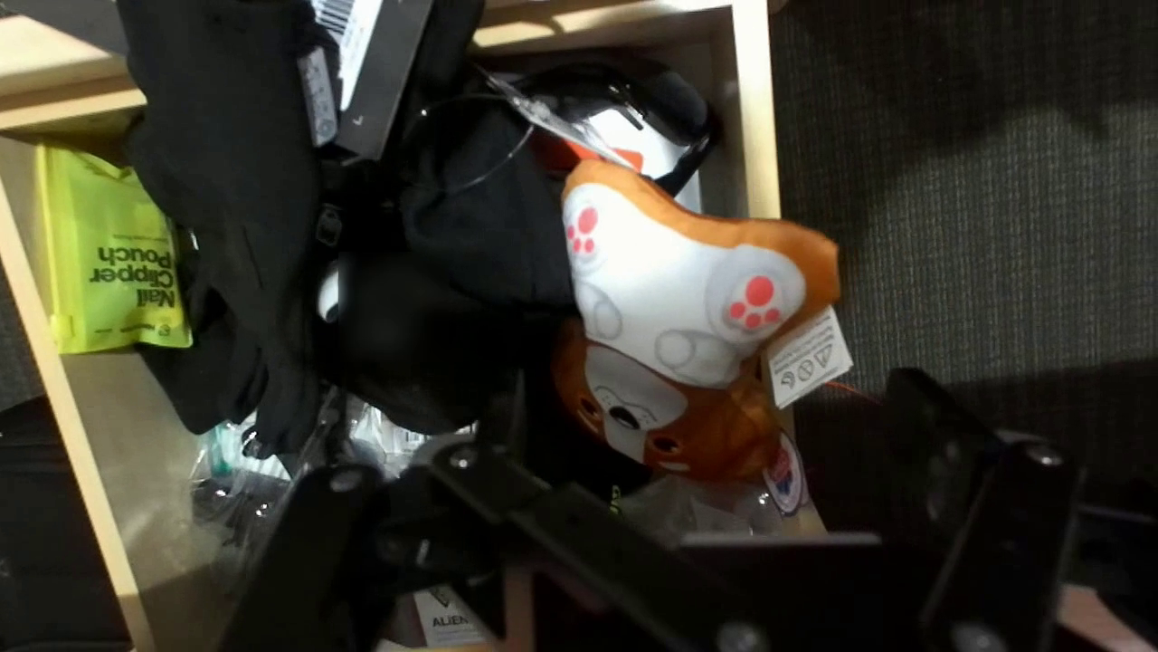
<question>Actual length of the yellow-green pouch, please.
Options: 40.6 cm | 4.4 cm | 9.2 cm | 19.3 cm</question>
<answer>9.2 cm</answer>
